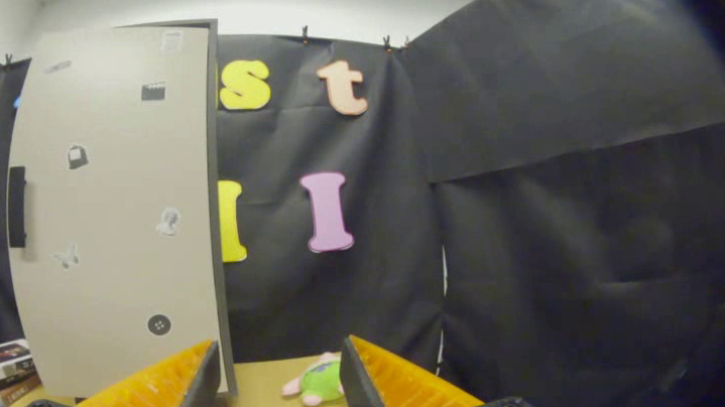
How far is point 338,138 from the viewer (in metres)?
1.162

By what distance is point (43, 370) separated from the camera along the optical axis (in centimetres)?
23.6

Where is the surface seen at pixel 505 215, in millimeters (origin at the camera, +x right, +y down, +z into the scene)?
(476, 36, 991)

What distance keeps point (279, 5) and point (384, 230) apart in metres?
1.237

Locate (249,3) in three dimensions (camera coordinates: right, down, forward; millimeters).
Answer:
(-443, -1087, 1188)

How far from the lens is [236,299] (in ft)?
3.143

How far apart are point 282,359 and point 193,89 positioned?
99.8 cm

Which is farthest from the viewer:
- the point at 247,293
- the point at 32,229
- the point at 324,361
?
the point at 247,293

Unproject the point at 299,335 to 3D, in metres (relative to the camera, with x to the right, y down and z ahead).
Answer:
(-0.195, 0.522, 1.020)

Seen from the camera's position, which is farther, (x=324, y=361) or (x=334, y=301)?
(x=334, y=301)

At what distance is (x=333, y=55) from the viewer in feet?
4.023

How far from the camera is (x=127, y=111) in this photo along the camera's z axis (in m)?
0.396

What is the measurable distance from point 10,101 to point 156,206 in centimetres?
99.1

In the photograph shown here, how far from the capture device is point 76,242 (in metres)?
0.323

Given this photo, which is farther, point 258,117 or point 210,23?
point 258,117

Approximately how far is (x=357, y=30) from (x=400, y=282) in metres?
1.232

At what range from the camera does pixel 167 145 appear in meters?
0.426

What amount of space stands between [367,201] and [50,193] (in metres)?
0.968

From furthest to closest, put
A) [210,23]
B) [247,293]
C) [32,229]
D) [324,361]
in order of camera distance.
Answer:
[247,293], [324,361], [210,23], [32,229]

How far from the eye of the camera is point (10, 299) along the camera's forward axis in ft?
1.660

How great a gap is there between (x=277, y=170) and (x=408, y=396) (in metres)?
1.049

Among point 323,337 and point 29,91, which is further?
point 323,337

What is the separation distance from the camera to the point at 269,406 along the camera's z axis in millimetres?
645
